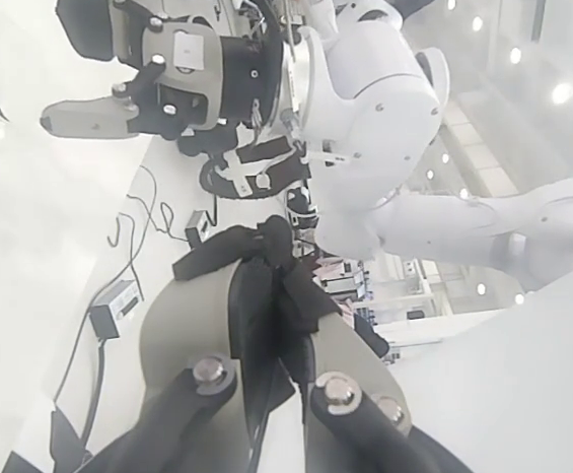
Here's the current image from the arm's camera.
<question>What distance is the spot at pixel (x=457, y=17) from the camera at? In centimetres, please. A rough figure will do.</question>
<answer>approx. 606 centimetres</answer>
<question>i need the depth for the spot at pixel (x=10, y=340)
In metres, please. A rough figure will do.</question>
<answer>approx. 0.36 metres</answer>
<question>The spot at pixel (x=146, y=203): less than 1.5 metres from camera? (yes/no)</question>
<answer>no</answer>
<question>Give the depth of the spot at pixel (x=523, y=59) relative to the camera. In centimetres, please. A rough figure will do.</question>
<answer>approx. 543 centimetres</answer>
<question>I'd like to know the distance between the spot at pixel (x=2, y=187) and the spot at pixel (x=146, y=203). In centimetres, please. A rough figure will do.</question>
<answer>approx. 175 centimetres</answer>
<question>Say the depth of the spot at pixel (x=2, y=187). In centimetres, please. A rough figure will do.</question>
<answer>approx. 39 centimetres</answer>
